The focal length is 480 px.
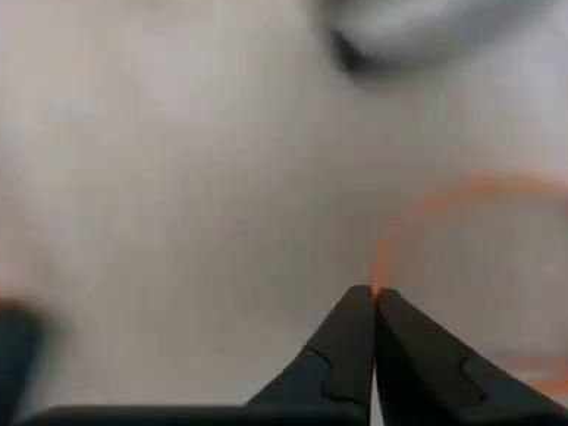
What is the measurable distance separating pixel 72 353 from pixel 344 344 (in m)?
0.111

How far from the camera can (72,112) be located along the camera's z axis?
13.8cm

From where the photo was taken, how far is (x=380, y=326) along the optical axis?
0.085m

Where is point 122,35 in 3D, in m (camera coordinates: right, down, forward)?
(-0.042, -0.046, 0.130)

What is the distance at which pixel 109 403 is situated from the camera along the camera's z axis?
152mm

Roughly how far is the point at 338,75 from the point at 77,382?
0.123 meters

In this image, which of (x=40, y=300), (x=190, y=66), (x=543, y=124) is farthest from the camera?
(x=40, y=300)

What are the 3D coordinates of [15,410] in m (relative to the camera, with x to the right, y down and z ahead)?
(-0.079, 0.059, 0.147)

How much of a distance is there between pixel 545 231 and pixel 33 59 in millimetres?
142

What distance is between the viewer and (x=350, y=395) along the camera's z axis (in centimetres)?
5.9

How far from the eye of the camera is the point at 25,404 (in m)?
0.149

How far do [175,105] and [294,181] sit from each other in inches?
1.47

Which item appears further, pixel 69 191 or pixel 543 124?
pixel 69 191

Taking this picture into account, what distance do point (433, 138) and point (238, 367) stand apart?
0.083m

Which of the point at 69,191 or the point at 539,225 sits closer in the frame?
the point at 539,225

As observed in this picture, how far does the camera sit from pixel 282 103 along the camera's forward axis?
0.392ft

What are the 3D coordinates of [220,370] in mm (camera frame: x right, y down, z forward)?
(-18, 46, 138)

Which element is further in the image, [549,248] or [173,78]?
[173,78]

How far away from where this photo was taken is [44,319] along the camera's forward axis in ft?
0.498

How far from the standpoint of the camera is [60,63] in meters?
0.137

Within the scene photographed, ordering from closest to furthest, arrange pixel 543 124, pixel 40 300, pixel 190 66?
pixel 543 124, pixel 190 66, pixel 40 300

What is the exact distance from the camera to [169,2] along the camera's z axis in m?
0.124
